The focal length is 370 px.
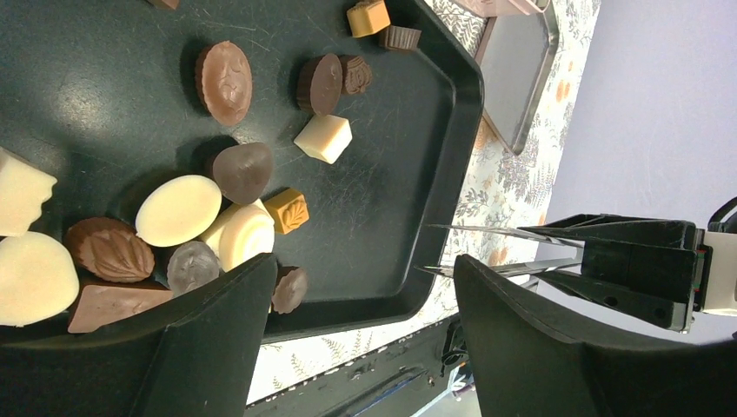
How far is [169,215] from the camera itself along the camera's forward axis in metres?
0.17

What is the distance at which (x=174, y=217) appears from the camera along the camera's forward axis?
168mm

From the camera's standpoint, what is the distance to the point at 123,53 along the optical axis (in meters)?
0.15

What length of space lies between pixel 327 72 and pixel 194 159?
8.9cm

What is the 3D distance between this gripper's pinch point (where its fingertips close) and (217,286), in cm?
6.1

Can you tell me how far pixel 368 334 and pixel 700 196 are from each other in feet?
2.13

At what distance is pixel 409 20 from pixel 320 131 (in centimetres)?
11.3

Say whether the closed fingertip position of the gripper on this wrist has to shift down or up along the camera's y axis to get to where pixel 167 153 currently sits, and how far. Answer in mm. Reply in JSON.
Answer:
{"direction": "up", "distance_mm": 47}

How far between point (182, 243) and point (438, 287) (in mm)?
318

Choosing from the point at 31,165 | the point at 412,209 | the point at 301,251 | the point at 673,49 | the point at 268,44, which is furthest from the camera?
the point at 673,49

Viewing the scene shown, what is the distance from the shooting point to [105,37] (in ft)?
0.48

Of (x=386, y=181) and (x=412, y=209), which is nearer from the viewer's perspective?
(x=386, y=181)

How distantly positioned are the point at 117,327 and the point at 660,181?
82.7cm

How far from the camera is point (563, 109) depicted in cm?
64.5

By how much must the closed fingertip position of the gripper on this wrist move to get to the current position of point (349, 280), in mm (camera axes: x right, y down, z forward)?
(-15, 36, 155)

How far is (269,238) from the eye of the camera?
199 millimetres

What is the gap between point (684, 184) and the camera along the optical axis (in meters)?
0.64

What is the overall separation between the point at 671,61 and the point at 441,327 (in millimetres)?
633

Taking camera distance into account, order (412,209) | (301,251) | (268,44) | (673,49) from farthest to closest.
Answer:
(673,49), (412,209), (301,251), (268,44)

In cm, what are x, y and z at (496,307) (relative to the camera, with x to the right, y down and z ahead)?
(3.4, 2.6, 10.1)

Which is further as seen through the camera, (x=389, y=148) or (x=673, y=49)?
(x=673, y=49)

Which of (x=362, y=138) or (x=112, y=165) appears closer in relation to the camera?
(x=112, y=165)

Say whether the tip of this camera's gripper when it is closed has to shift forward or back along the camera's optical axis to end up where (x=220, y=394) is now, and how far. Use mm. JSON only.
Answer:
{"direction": "back", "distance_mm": 55}

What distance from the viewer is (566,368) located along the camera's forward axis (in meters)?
0.07

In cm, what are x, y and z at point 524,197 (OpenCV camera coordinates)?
(24.7, -2.4, 59.6)

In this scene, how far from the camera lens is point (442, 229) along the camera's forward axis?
1.193 ft

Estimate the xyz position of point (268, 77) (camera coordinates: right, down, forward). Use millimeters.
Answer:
(-57, -75, 206)
